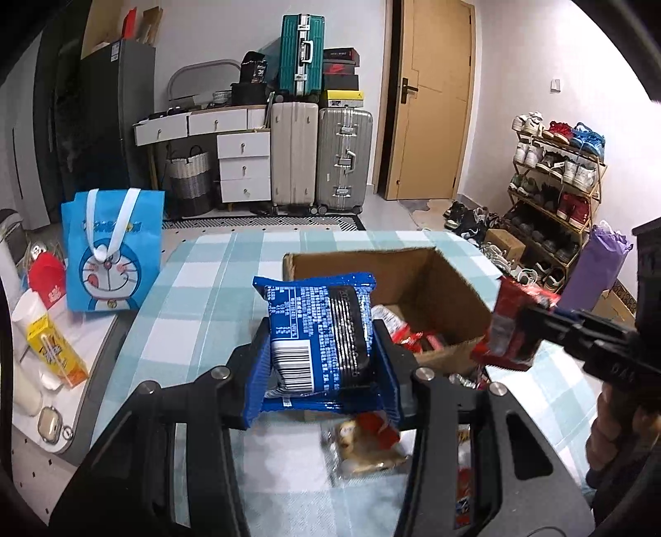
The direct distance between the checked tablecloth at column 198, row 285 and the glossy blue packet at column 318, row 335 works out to 483 millimetres.
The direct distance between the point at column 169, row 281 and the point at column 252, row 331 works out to 259 millimetres.
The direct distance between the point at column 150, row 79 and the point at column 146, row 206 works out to 2457 millimetres.
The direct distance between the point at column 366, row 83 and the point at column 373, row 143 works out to 705 millimetres.
